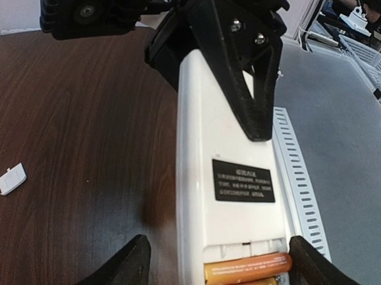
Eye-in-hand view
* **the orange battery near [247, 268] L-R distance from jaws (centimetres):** right 1
